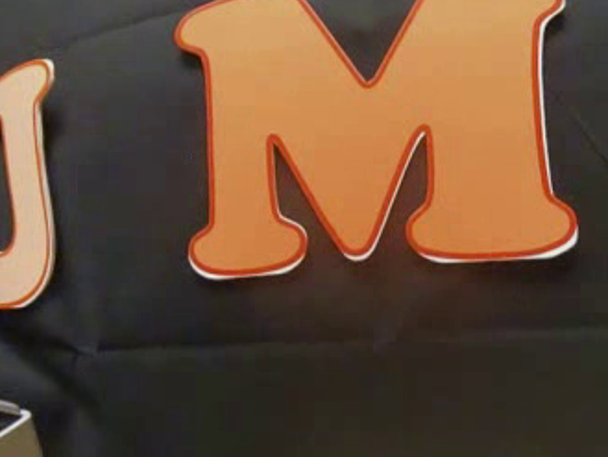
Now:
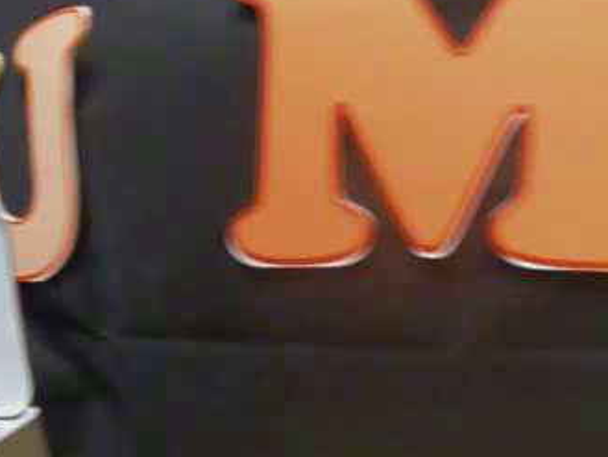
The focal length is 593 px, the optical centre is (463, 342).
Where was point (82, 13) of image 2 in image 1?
[47, 66]
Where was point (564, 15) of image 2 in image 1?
[454, 44]
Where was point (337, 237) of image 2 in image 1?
[278, 248]
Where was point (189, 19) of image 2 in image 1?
[140, 62]
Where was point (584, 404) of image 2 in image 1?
[506, 379]
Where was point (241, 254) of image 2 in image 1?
[198, 269]
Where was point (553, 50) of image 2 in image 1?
[448, 77]
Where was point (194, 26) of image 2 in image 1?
[145, 69]
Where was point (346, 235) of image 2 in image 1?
[285, 246]
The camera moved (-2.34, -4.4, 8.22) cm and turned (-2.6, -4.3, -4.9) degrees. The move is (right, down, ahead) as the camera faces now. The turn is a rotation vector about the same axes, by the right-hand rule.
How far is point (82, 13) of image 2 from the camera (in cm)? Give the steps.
Match in image 1: (47, 66)
Lens distortion: too large to triangulate
Estimated depth ≈ 42.9 cm
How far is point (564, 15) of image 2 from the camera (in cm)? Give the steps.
Match in image 1: (454, 44)
Lens distortion: too large to triangulate
Estimated depth ≈ 43.2 cm
